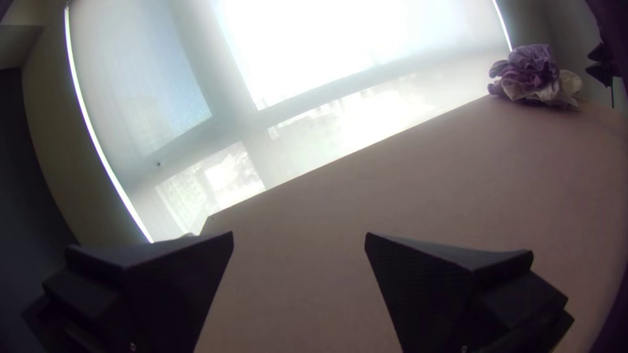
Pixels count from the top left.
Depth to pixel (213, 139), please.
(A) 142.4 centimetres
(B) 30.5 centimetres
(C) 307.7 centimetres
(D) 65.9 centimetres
D

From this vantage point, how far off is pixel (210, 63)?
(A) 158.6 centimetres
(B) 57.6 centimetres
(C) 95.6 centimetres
B

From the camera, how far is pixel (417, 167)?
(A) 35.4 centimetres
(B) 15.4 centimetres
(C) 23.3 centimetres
A

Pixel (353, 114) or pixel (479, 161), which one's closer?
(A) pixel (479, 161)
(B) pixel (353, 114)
A

